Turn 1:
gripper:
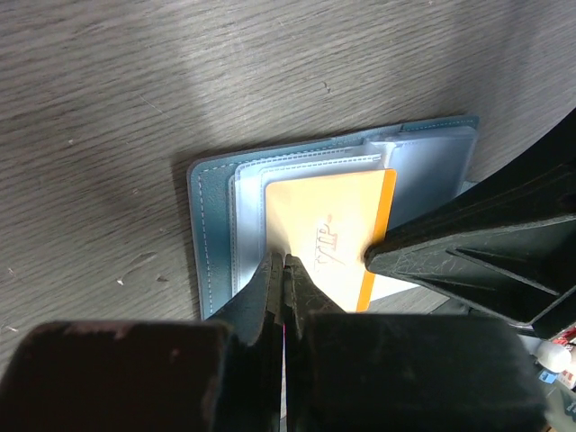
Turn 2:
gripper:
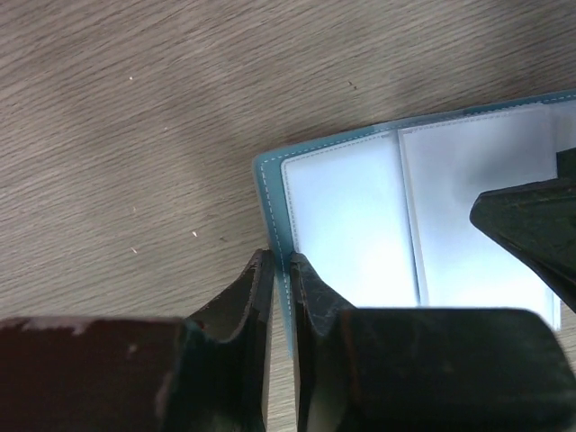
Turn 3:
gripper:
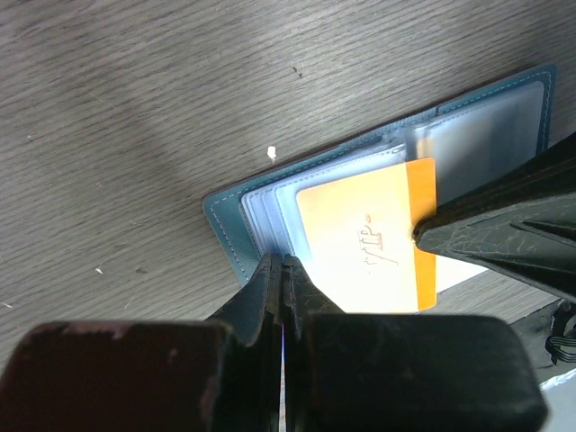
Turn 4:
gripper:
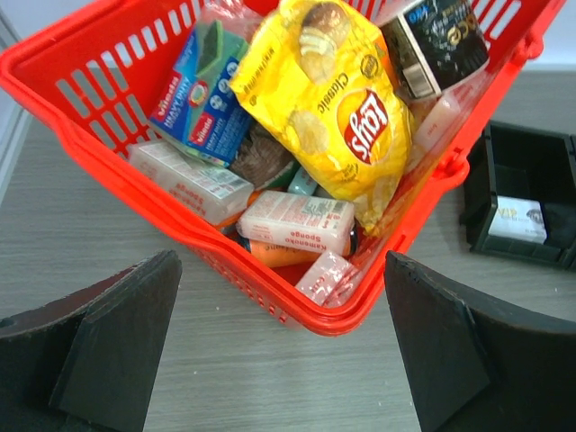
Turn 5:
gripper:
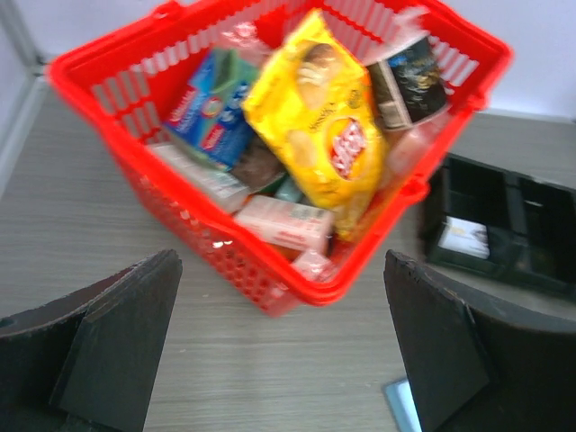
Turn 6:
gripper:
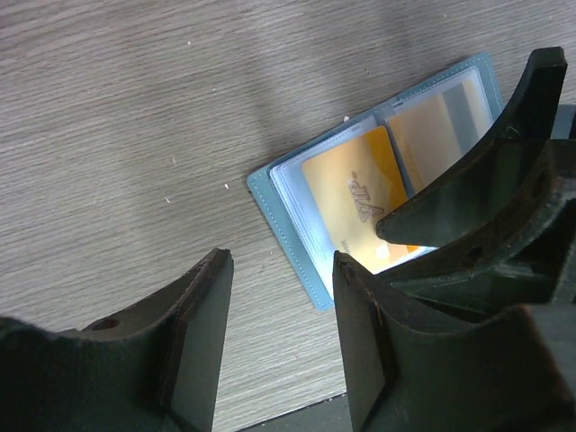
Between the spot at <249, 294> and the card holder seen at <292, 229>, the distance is 5.1 cm.
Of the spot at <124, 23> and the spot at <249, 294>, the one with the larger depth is the spot at <249, 294>.
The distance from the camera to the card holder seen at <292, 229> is 21.7 cm.
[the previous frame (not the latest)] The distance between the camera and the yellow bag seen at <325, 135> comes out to 43.8 cm.
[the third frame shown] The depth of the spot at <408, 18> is 12.4 cm.
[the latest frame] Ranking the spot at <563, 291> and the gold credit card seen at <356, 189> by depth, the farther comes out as the gold credit card seen at <356, 189>.
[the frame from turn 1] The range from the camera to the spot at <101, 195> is 10.8 cm.
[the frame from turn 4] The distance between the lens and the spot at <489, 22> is 41.3 cm.
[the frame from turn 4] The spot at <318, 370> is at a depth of 39.0 cm.
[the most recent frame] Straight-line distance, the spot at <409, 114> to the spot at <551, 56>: 8.3 cm.
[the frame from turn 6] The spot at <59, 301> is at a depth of 20.6 cm.
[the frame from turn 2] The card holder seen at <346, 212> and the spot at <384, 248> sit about 2.6 cm from each other.
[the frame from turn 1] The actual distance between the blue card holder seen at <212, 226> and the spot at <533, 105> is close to 21.6 cm.
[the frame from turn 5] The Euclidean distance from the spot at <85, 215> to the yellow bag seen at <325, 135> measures 34.5 cm.
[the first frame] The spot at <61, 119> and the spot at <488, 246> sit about 16.3 cm from each other.
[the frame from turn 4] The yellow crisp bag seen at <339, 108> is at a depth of 37.1 cm.
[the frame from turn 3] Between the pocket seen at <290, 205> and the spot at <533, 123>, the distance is 11.9 cm.
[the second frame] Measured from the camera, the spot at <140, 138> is 16.6 cm away.
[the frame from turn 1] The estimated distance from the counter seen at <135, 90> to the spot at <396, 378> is 10.0 cm.
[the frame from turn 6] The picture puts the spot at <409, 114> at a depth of 21.2 cm.
